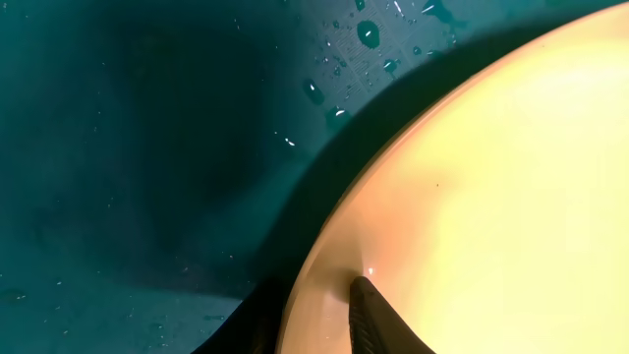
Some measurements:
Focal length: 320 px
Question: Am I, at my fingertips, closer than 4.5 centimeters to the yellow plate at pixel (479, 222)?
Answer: no

